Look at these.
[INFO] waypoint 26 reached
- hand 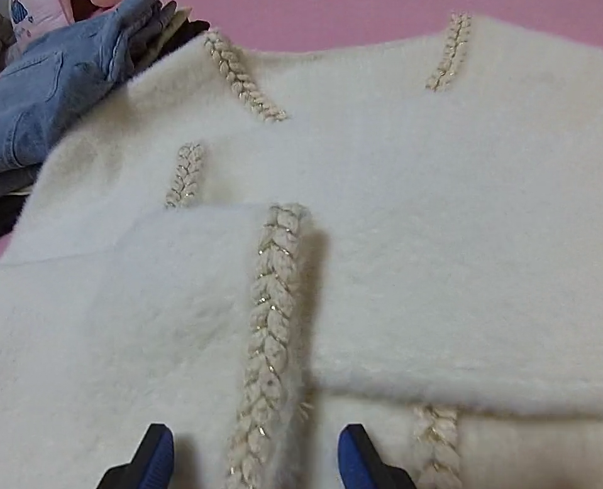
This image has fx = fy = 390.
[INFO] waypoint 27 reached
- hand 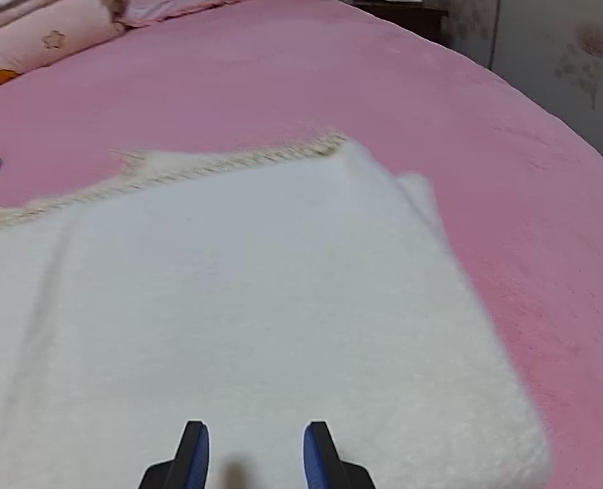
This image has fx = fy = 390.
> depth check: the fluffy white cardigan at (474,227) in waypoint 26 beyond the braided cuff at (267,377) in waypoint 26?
Yes.
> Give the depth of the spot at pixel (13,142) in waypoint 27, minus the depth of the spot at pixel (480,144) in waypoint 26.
31.2 centimetres.
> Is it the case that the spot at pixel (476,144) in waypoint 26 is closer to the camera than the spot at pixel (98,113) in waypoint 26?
Yes.
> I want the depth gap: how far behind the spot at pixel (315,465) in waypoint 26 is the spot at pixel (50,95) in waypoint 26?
19.7 centimetres.
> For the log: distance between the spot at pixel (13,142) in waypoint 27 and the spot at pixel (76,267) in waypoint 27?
45.4 centimetres.
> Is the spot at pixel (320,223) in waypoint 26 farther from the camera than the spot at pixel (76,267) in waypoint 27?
No.
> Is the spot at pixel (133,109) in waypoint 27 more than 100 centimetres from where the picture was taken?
No.
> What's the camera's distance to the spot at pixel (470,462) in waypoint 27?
11.8 centimetres.
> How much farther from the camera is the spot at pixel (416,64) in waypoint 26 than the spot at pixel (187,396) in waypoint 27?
7.5 centimetres.
